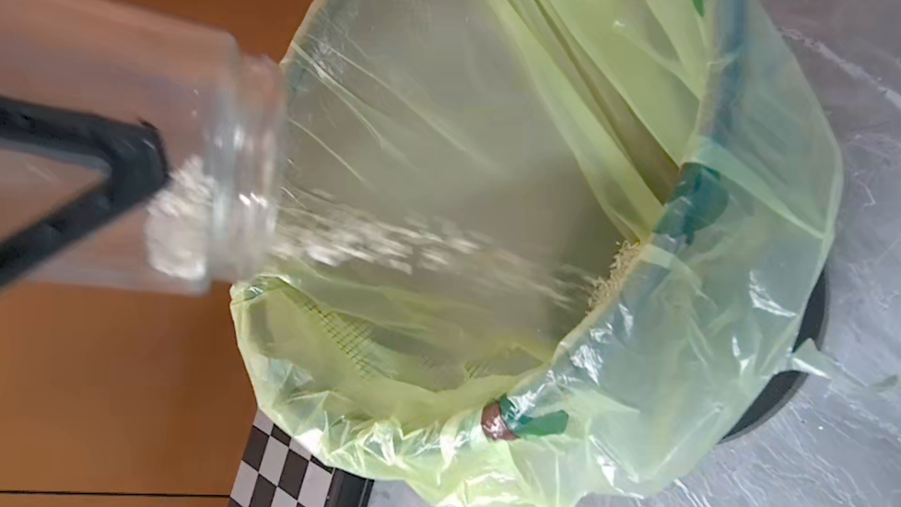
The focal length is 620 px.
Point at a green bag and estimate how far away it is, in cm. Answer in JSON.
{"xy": [661, 408], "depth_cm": 18.0}
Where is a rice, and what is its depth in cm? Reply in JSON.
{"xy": [192, 222], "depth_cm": 19.6}
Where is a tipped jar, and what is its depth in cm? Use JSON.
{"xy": [92, 55], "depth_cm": 18.1}
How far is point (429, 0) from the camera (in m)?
0.313
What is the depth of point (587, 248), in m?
0.415
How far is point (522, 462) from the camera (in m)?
0.195
